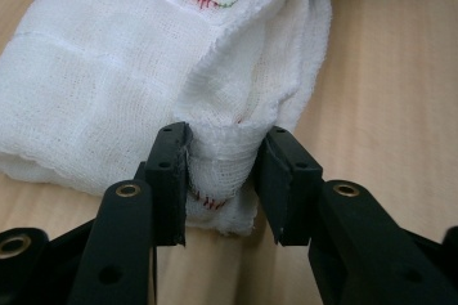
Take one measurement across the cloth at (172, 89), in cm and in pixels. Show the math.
Actual size ≈ 12.2 cm
Edge pixels: (7, 45), (294, 122)
Size in pixels = √((294 − 7)² + (122 − 45)²) = 297 px
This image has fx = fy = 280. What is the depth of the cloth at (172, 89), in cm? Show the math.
Distance = focal length × actual size / size in pixels = 280 × 12.2 / 297 = 11.5 cm
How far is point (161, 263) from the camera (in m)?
0.101
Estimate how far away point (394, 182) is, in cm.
10.5
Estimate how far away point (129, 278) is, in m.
0.049
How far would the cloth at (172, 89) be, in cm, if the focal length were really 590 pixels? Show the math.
Distance = focal length × actual size / size in pixels = 590 × 12.2 / 297 = 24.2 cm
